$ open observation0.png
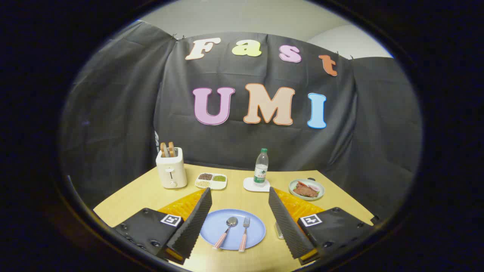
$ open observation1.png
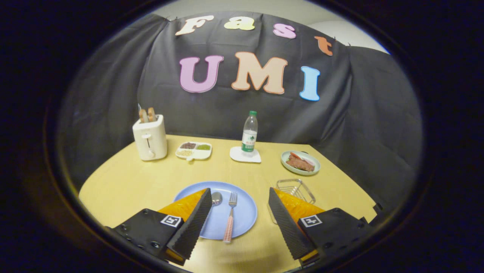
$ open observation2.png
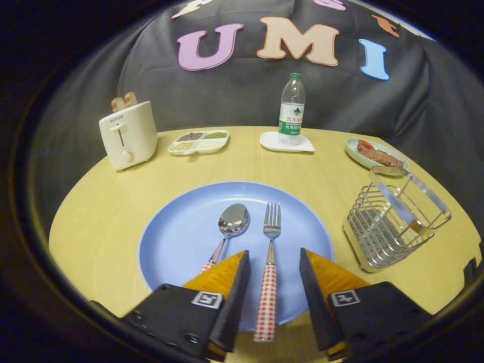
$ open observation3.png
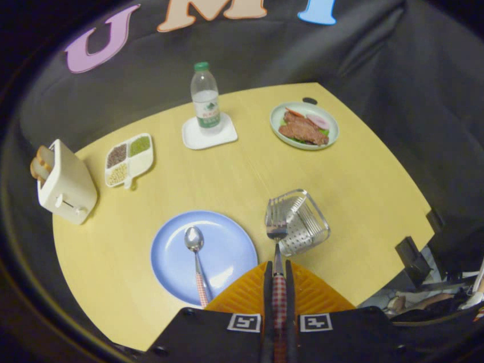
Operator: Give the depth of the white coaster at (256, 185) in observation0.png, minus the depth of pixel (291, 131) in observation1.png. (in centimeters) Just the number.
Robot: -24.4
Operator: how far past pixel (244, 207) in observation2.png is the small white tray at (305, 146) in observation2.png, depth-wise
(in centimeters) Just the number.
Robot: 21.5
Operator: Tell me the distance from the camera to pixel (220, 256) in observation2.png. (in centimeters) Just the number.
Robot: 16.4
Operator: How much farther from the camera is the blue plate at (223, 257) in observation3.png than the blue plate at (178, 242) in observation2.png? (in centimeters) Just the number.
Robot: 14.8
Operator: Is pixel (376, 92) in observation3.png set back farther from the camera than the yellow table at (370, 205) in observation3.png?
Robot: yes
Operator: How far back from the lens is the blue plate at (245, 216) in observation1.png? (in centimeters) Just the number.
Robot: 24.7
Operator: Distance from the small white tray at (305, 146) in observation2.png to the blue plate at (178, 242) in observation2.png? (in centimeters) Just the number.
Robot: 40.8
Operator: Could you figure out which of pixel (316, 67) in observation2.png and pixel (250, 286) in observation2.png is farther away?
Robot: pixel (316, 67) in observation2.png
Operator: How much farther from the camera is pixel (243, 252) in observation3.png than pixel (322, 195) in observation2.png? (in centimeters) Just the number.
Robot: 7.2
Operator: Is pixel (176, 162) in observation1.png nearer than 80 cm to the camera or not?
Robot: yes
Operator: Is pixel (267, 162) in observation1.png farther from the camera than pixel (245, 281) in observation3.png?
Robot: yes
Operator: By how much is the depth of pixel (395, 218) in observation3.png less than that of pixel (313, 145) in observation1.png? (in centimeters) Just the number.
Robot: 56.8
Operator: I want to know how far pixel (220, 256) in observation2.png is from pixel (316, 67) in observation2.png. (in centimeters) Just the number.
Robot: 76.4
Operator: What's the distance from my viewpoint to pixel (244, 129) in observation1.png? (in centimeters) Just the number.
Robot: 53.9
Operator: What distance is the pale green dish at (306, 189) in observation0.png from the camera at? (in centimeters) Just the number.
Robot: 50.7
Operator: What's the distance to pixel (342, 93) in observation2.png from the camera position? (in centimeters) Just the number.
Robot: 52.3
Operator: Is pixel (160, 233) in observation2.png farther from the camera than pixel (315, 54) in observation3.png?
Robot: no
